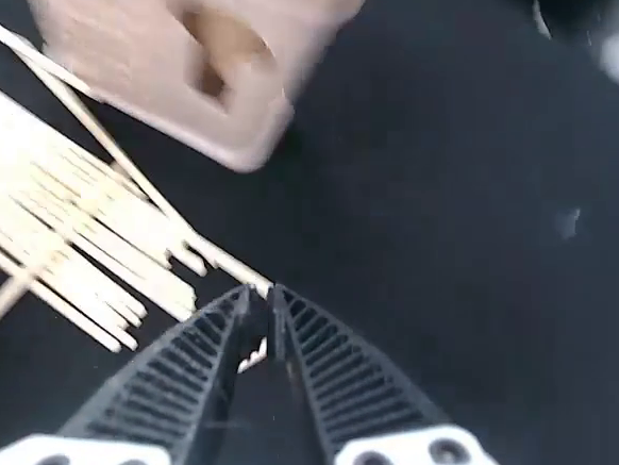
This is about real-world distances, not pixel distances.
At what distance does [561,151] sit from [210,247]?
261 millimetres

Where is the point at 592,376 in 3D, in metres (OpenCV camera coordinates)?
(0.189, 0.096, 0.320)

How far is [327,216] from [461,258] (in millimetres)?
94

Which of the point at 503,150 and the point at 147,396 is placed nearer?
the point at 147,396

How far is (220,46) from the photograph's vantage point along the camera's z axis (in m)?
0.208

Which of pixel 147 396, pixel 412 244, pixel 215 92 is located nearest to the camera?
pixel 147 396

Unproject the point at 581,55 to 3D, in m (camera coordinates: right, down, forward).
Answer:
(0.214, -0.139, 0.378)

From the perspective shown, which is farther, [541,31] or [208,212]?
[541,31]

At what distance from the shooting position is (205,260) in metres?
0.278

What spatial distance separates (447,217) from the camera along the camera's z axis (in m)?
0.320

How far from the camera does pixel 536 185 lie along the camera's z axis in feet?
1.118

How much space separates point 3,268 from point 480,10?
14.26 inches

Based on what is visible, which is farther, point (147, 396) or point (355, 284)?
point (355, 284)

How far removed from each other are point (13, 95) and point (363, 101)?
0.692 feet

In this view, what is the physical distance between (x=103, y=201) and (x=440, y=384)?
0.227 metres

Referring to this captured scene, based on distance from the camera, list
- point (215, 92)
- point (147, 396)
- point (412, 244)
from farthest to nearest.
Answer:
point (412, 244), point (215, 92), point (147, 396)

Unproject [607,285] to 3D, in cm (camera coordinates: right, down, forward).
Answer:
(20.9, 3.7, 33.6)

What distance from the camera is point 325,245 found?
0.296 m

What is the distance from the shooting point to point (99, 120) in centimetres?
28.3

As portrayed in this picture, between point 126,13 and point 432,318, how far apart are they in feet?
0.774

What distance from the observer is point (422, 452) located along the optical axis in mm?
76

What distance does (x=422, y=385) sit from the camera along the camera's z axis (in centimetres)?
29.1

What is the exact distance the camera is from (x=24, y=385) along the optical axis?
0.798ft
